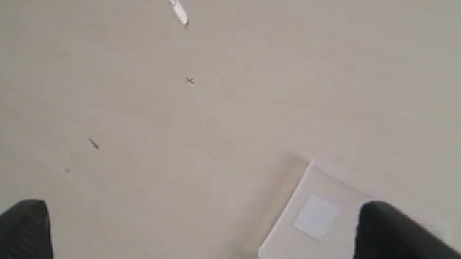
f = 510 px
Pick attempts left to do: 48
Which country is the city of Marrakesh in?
Morocco
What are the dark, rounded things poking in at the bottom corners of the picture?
Gripper fingers
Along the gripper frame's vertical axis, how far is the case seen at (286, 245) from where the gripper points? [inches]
6.6 inches down
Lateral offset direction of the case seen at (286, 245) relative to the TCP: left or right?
right
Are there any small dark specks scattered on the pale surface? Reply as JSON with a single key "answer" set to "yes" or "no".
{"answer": "yes"}
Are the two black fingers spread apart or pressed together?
Spread apart
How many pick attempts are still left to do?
There are 48 pick attempts left to do.
